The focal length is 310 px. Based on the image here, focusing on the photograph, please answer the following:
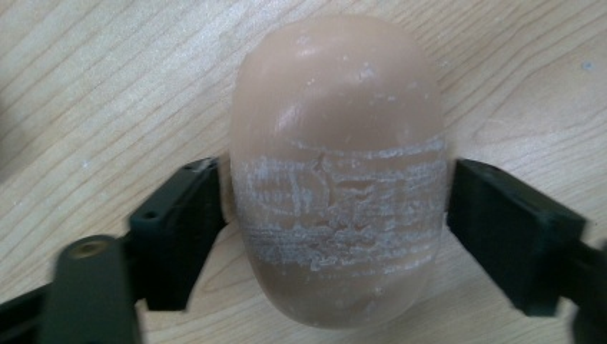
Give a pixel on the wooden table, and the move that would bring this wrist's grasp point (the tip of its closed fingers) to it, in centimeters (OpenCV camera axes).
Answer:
(108, 79), offset (-7.1, -3.6, -1.7)

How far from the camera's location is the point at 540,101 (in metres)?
0.092

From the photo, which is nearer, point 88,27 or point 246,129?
point 246,129

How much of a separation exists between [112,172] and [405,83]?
0.322 feet

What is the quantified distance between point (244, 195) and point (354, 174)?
2.6 centimetres

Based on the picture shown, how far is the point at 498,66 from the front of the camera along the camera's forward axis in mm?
90

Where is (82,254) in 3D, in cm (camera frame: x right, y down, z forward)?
(-4.4, 1.6, 6.1)

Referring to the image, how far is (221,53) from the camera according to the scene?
0.092 metres

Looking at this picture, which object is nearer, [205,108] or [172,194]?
[172,194]

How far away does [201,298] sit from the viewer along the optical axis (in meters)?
0.121

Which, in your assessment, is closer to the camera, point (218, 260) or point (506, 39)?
point (506, 39)

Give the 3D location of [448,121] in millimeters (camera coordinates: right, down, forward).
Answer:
(44, -16, 95)

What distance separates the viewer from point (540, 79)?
0.296ft

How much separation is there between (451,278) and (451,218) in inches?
1.44

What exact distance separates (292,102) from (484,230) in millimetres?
55

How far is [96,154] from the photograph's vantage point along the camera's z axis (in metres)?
0.104

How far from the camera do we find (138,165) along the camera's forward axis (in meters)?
0.105

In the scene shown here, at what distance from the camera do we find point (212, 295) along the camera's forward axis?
0.395 feet
